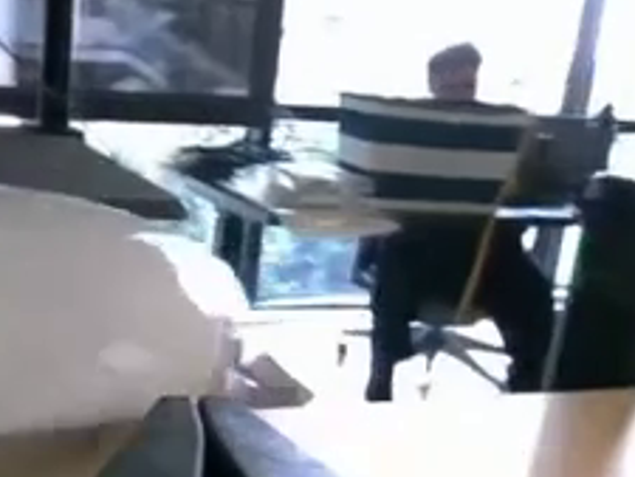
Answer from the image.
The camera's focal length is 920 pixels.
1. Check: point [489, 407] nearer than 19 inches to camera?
Nope
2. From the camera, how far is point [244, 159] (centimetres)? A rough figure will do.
Roughly 238 centimetres.
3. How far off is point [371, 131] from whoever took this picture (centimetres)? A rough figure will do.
The camera is 213 centimetres from point [371, 131].
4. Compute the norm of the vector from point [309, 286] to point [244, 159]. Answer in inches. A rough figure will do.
About 45 inches apart.
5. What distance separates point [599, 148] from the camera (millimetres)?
Somewhere near 2461 millimetres.
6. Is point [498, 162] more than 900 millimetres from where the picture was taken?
Yep
